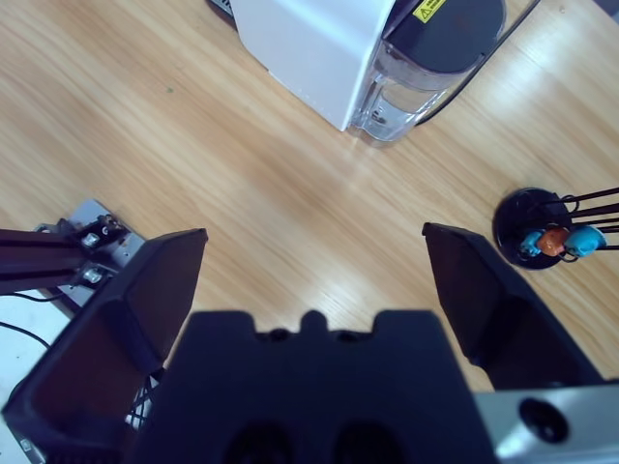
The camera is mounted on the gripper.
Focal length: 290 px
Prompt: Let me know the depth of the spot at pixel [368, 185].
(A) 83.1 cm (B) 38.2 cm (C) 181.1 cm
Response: (B)

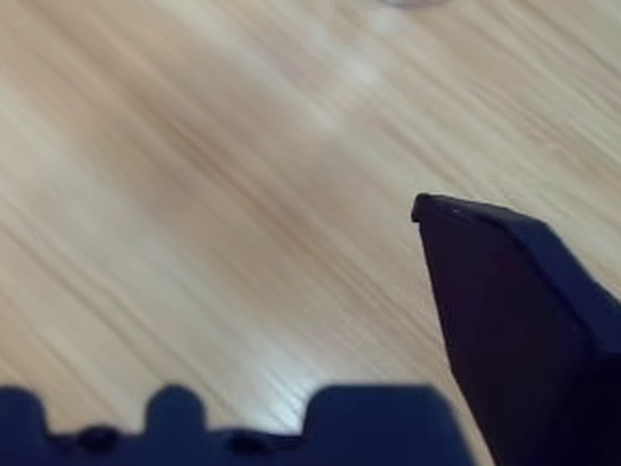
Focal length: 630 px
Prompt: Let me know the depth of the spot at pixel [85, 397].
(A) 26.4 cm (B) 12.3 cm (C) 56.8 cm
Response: (A)

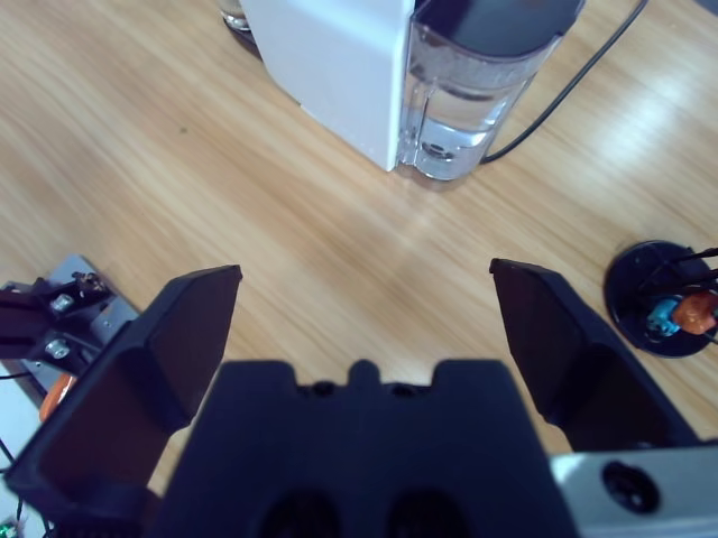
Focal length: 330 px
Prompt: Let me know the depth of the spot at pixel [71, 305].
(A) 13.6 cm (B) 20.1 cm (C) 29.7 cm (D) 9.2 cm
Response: (C)

